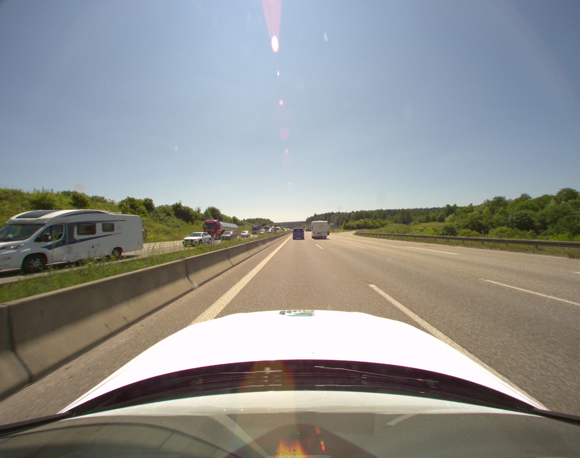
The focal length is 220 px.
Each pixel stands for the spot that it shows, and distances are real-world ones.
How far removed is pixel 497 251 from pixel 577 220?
100396 millimetres

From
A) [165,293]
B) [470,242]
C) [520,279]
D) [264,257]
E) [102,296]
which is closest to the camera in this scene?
[102,296]

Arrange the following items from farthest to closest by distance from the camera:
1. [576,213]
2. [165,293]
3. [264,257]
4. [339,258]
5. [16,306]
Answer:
[576,213] → [264,257] → [339,258] → [165,293] → [16,306]

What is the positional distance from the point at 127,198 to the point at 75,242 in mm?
41231

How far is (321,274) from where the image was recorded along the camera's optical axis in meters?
7.49

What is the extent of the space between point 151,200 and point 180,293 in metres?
55.1

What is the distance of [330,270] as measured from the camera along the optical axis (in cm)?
801

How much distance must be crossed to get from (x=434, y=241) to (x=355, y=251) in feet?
43.2

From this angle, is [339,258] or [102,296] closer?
[102,296]

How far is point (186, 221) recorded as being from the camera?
58.3 metres

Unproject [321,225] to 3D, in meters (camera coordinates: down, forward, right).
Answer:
(-0.34, 34.52, 4.39)

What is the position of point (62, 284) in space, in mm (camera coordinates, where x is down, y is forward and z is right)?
(880, 3388, -3610)

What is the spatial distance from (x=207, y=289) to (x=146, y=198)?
54.8m

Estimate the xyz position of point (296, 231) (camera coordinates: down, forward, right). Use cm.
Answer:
(54, 3414, 35)

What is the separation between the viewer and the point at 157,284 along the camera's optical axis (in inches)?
178

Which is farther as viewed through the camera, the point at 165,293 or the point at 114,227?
the point at 114,227

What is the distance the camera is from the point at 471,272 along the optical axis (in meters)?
7.34

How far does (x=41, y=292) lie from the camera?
9.03 feet

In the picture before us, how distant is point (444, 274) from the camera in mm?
7096

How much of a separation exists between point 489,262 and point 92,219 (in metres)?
19.3

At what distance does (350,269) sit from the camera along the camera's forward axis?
8.23 meters

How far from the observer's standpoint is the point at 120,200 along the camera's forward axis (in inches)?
1686

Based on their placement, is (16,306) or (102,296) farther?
(102,296)
